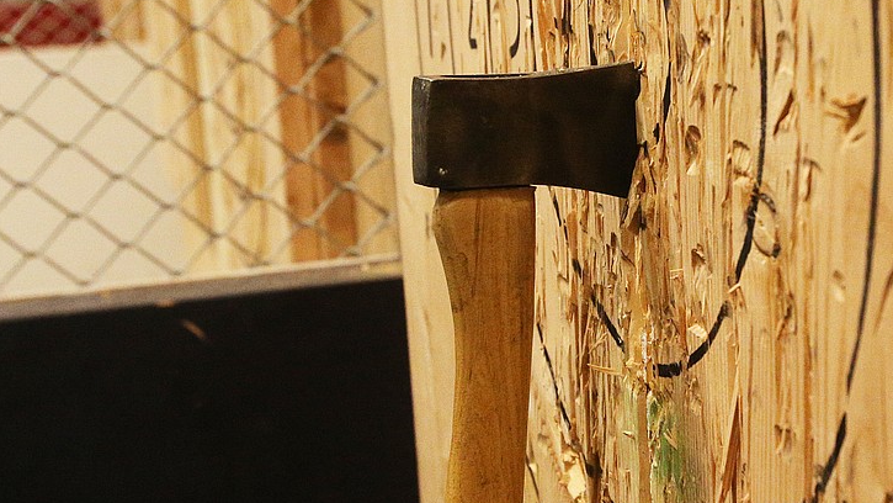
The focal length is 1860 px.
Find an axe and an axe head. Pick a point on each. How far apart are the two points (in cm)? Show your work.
Axe: at (499, 347), depth ~ 104.8 cm
Axe head: at (529, 128), depth ~ 100.5 cm
Offset across the image ~ 12.0 cm
Depth offset = 104.8 - 100.5 = 4.3 cm
Distance = sqrt(offset across the image**2 + depth offset**2) = sqrt(12.0**2 + 4.3**2) = 12.7 cm
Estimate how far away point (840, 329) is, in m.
0.83
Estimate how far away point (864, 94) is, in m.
0.80
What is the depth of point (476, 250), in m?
1.03
